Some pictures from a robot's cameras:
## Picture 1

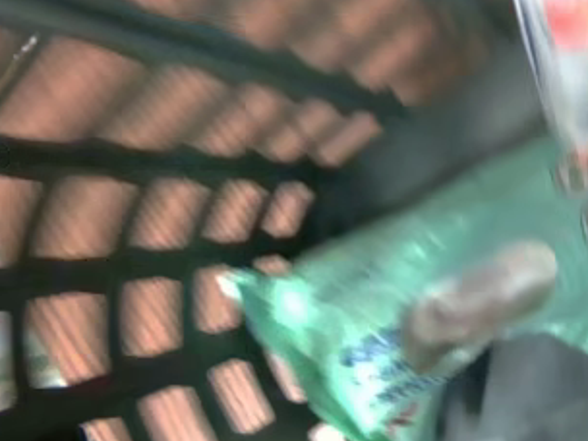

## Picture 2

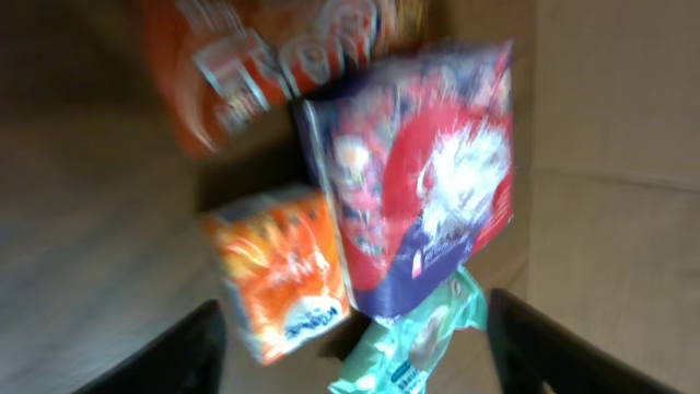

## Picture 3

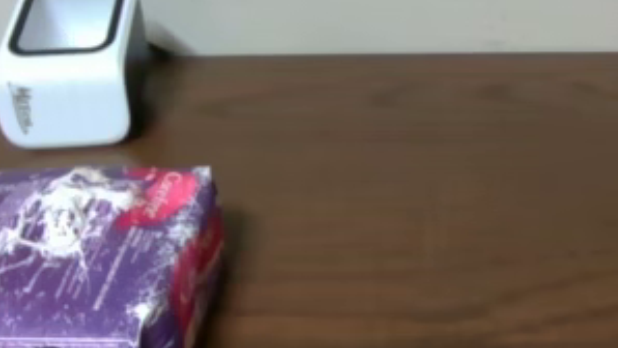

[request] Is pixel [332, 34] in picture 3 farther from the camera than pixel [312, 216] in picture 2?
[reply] yep
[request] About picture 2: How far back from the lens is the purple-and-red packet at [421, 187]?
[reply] 15.9 centimetres
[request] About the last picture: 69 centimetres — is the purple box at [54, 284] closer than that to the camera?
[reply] yep
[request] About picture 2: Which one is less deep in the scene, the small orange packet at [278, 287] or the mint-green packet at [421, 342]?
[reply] the small orange packet
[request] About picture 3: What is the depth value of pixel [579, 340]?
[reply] 30.6 centimetres
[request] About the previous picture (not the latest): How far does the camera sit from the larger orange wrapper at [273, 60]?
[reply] 12.5 centimetres
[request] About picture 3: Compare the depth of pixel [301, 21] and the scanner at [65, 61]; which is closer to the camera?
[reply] the scanner at [65, 61]
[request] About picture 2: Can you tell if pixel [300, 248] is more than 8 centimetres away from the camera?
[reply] yep
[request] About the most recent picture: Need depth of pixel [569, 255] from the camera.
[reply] 35.6 centimetres
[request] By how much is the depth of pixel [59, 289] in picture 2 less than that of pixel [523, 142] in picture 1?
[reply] 4.7 centimetres
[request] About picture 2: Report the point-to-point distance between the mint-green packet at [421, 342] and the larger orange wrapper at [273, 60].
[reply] 19.7 centimetres
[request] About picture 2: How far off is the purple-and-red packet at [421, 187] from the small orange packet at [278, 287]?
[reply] 7.7 centimetres
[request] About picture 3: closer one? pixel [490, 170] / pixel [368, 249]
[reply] pixel [368, 249]
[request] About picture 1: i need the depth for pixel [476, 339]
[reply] 15.6 centimetres
